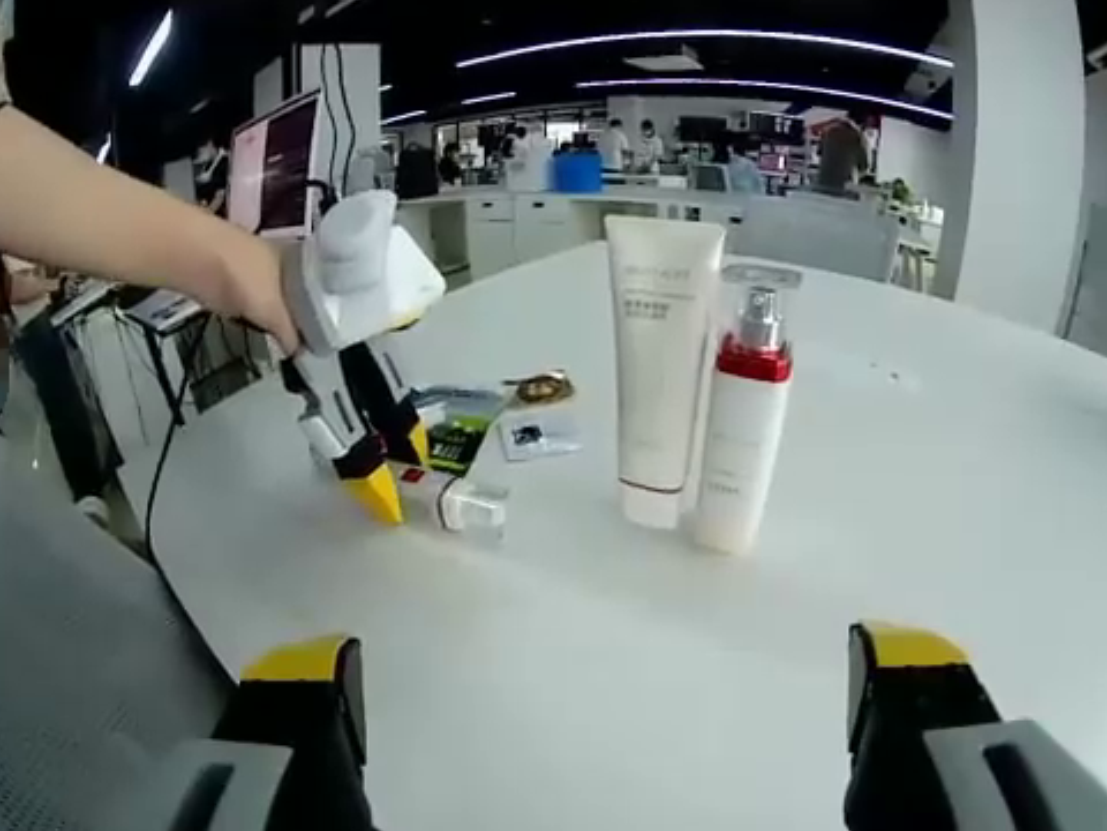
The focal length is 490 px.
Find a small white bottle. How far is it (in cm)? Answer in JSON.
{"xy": [755, 356], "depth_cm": 22.2}
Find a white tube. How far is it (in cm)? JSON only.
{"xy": [663, 261], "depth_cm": 22.8}
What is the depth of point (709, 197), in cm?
259.0
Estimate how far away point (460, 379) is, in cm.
49.2
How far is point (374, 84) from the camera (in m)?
3.291
